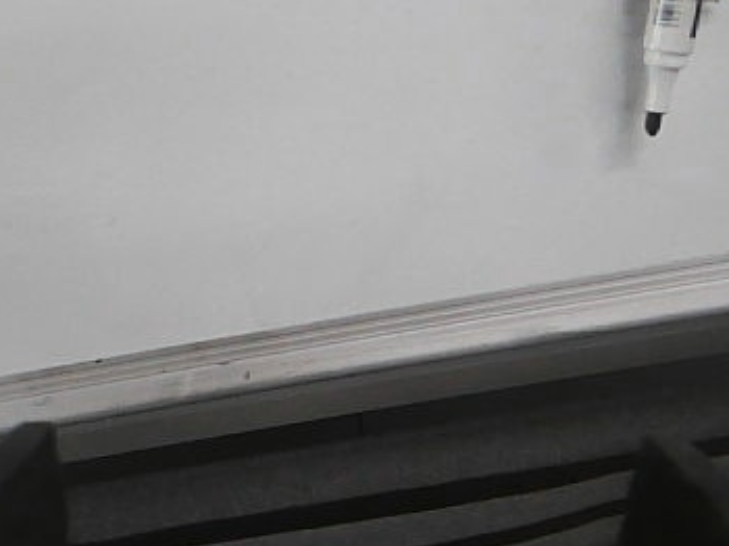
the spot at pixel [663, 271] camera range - 346 millimetres
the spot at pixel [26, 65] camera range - 311 millimetres
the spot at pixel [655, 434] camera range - 455 millimetres
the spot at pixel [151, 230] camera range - 328 millimetres
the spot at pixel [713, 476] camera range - 105 millimetres
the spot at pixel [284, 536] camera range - 467 millimetres
